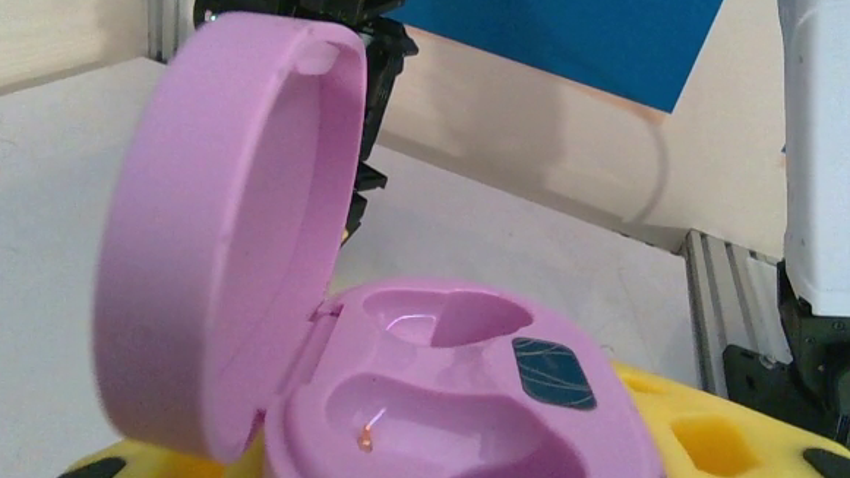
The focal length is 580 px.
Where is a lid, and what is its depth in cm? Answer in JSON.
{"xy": [228, 205], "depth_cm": 4.8}
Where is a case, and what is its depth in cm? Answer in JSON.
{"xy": [408, 402], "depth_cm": 6.2}
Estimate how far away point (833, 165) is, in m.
0.30
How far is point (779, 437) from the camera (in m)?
0.07
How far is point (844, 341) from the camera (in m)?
0.33
